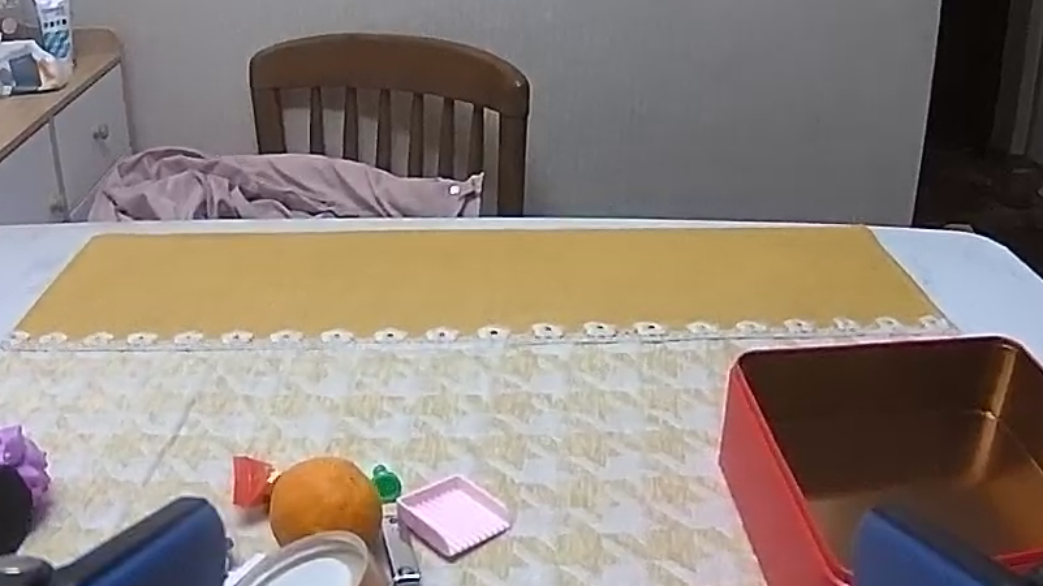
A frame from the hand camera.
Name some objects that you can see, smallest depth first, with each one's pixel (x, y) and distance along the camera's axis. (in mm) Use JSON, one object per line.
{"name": "orange fruit", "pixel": [317, 495], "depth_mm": 424}
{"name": "pink square tray", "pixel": [453, 516], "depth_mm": 478}
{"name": "wooden chair", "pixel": [439, 94], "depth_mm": 1313}

